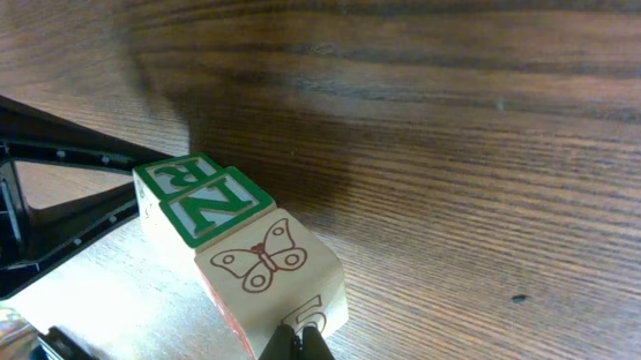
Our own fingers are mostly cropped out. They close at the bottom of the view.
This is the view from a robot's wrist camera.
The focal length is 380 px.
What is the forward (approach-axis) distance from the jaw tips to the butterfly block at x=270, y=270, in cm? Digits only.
1
